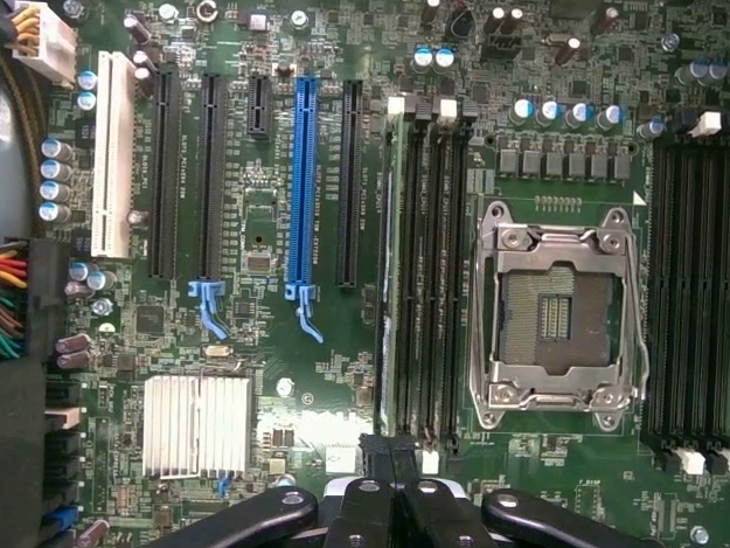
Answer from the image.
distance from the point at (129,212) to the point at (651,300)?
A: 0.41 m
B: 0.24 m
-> B
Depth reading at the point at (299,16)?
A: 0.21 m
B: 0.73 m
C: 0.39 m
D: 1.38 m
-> A
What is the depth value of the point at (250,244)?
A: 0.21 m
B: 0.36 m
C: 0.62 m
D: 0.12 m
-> A
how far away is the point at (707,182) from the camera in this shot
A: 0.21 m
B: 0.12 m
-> A
